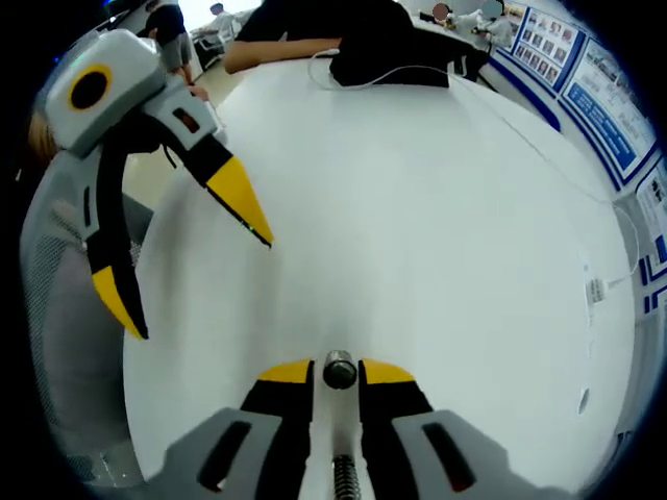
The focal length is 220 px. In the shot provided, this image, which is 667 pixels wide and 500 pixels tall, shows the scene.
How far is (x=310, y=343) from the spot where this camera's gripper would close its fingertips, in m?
0.028

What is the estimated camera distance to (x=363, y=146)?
20.9 cm

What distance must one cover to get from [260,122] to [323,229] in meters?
0.179

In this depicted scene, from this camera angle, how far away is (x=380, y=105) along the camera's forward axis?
0.243 metres

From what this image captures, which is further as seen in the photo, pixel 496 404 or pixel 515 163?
pixel 515 163

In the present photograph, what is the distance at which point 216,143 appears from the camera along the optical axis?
0.089 metres

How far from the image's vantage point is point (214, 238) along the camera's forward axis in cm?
16.8

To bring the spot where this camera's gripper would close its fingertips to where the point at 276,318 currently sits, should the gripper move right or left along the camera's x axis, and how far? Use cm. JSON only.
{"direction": "left", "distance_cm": 4.7}

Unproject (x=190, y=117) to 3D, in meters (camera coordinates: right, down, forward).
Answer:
(-0.079, -0.076, 0.080)

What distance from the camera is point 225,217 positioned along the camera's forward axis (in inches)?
6.91

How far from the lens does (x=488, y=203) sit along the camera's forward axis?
0.621 feet

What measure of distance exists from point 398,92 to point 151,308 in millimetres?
425

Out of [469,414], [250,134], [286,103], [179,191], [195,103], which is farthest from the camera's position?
[286,103]

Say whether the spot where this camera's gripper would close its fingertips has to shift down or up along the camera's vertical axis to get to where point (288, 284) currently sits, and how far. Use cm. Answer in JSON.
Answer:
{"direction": "up", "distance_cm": 4.2}

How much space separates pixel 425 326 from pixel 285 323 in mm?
102

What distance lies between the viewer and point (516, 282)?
0.521 feet

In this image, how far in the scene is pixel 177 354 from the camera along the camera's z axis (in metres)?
0.131

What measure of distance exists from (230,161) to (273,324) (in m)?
0.109

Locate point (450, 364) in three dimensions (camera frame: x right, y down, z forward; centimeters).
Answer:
(8.6, 8.1, 13.6)

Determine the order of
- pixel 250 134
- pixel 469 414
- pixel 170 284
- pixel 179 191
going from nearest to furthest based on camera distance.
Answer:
pixel 469 414 → pixel 170 284 → pixel 179 191 → pixel 250 134

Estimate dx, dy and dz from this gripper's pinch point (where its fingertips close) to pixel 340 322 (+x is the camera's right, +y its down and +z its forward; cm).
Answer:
(-0.2, -1.7, 2.2)

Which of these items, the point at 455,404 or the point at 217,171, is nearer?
the point at 217,171

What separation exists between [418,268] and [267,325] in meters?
0.121

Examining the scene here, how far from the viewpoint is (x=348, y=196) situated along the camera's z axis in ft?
0.605

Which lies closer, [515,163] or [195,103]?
[195,103]

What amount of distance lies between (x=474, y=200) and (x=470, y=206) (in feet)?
0.041

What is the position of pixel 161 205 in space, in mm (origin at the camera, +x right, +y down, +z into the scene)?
(-196, -58, 181)
